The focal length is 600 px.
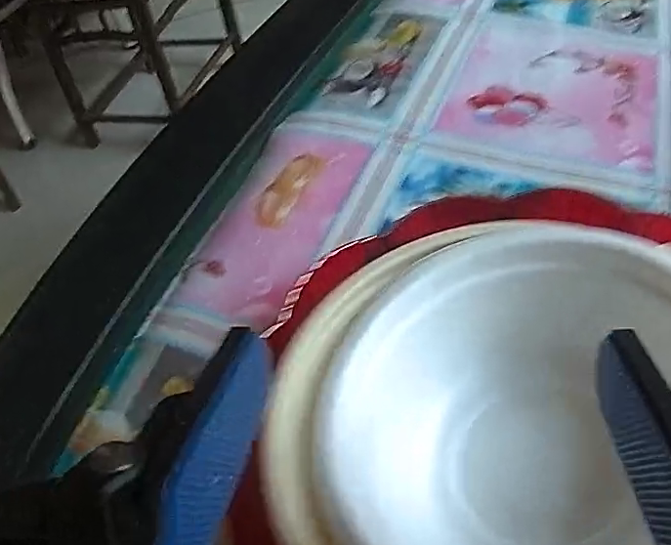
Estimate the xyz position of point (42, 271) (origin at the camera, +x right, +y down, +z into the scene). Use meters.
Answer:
(-0.726, 0.019, 1.368)

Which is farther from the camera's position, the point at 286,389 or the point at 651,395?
the point at 286,389

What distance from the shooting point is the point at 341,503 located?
0.149 m

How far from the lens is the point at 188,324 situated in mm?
267

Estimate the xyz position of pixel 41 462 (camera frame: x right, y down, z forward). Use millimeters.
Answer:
(-131, 86, 235)

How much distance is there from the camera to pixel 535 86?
33.6cm

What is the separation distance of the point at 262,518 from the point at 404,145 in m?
0.215

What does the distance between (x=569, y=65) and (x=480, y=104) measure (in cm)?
7.3

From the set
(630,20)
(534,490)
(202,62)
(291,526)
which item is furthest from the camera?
(202,62)

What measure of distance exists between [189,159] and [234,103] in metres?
0.054

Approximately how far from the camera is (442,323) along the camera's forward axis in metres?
0.187

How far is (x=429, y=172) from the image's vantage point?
0.997 ft

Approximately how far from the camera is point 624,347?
0.337ft

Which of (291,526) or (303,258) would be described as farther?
(303,258)

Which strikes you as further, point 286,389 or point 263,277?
point 263,277

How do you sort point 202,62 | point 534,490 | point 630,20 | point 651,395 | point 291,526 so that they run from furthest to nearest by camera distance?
point 202,62
point 630,20
point 534,490
point 291,526
point 651,395

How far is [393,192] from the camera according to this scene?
298 millimetres

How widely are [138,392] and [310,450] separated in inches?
4.59

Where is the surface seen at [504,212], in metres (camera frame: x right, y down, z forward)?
(0.063, -0.022, 0.219)

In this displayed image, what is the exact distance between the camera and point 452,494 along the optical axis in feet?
0.564

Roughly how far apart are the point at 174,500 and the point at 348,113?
0.290 m

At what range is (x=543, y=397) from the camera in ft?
0.610

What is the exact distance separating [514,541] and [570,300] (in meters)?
0.079
